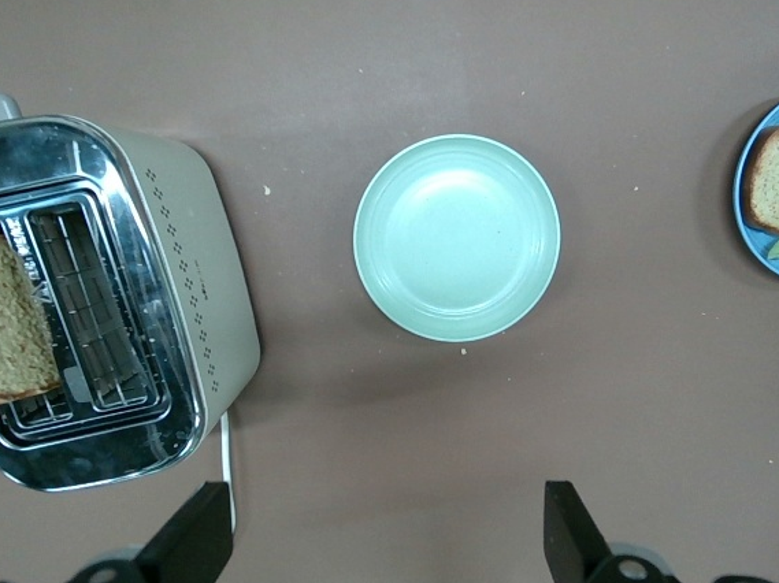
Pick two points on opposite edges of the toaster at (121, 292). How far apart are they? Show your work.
Physical size ≈ 24.1 cm
Edge pixels: (121, 130), (121, 481)
Size in pixels = 481 - 130 = 351 px
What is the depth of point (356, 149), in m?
0.51
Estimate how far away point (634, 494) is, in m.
0.59
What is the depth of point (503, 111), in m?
0.51
